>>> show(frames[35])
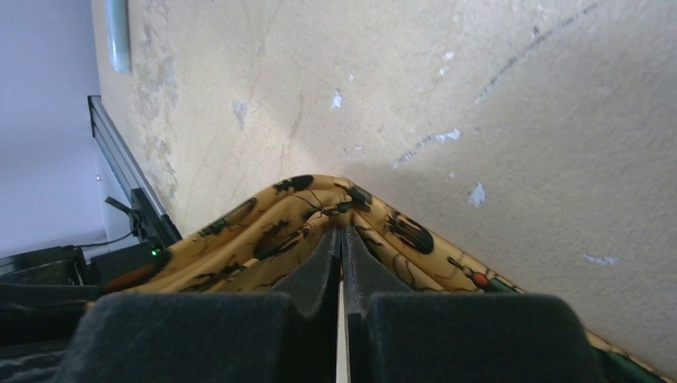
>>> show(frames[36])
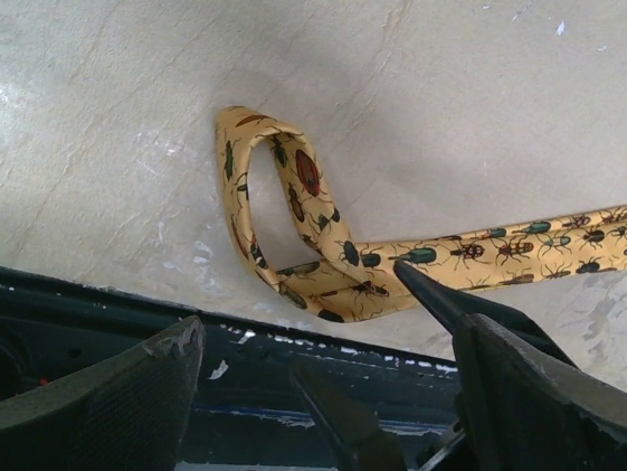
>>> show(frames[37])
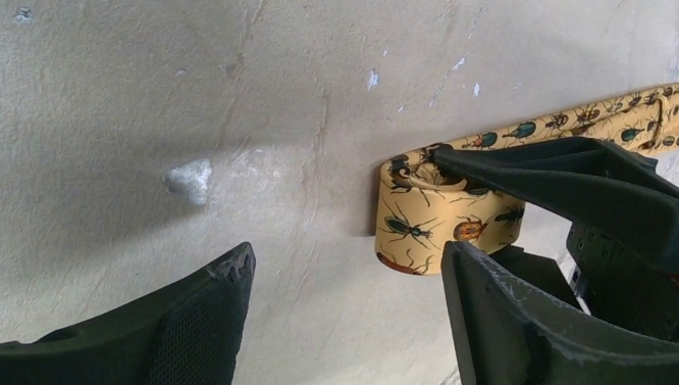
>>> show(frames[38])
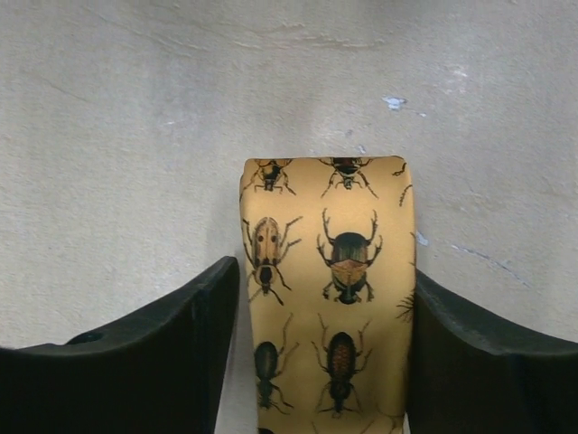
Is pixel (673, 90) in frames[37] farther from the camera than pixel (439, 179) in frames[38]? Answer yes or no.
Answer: Yes.
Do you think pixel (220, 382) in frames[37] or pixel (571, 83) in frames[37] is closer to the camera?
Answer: pixel (220, 382) in frames[37]
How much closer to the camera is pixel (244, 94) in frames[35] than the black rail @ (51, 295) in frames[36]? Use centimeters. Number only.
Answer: 5
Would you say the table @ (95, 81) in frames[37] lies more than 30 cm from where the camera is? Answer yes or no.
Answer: No.
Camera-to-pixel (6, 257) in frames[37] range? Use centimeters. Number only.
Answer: 14
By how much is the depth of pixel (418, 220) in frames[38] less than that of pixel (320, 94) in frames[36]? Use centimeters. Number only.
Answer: 9
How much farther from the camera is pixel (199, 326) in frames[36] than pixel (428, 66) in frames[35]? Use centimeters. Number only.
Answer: 4
